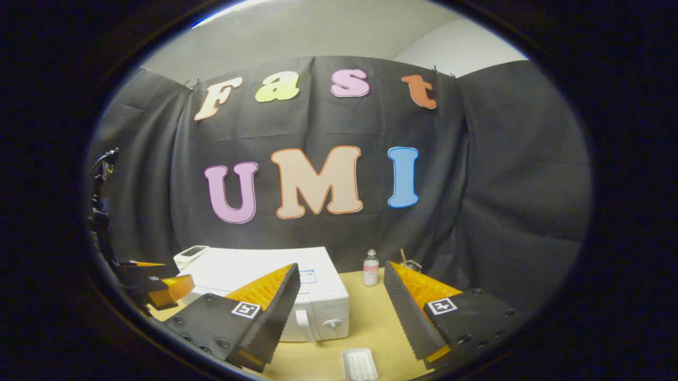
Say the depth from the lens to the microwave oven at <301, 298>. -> 25.8 centimeters
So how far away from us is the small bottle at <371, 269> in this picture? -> 57.4 centimeters
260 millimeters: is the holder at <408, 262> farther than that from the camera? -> yes
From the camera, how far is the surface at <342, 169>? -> 65.8 centimeters
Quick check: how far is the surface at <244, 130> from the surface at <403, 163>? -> 70.1 centimeters
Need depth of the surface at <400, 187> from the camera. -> 69.3 centimeters
